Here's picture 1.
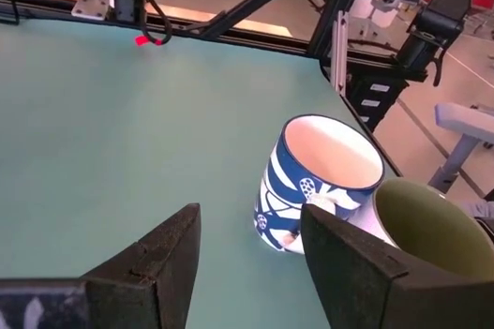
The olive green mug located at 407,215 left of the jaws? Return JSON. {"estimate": false}
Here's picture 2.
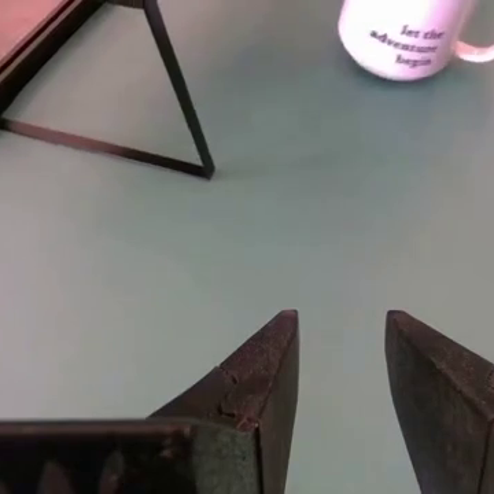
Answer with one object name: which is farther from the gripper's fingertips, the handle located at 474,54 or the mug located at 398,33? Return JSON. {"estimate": "handle"}
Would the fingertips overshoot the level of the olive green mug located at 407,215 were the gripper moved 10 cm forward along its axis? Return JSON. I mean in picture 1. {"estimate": false}
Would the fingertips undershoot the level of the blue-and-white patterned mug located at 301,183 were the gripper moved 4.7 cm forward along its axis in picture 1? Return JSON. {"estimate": true}
